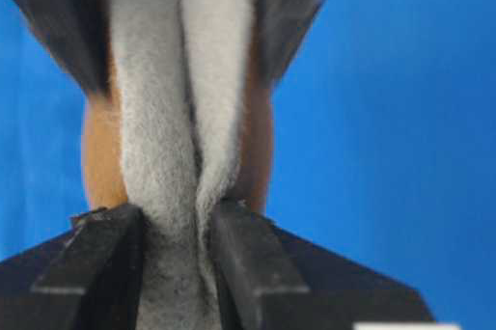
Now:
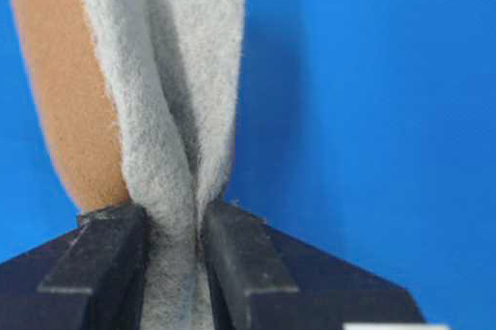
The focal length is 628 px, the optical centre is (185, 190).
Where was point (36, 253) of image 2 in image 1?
on the gripper
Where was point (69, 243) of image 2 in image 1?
on the gripper
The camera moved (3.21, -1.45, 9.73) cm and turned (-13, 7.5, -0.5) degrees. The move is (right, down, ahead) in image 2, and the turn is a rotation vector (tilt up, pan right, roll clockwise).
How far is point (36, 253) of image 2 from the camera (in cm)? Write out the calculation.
Same point in image 1: it moves with the camera, so can't triangulate
Depth ~ 10.2 cm
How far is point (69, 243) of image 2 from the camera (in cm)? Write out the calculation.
Same point in image 1: it moves with the camera, so can't triangulate
Depth ~ 10.8 cm
